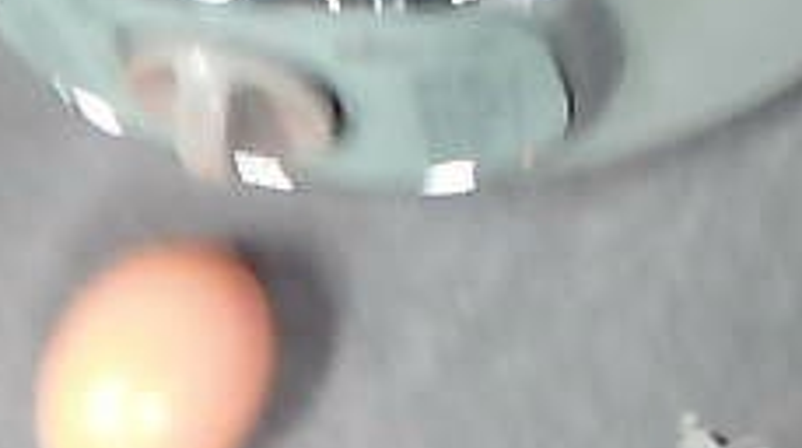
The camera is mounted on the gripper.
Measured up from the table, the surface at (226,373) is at 3 cm.
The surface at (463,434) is 0 cm above the table.
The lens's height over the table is 33 cm.
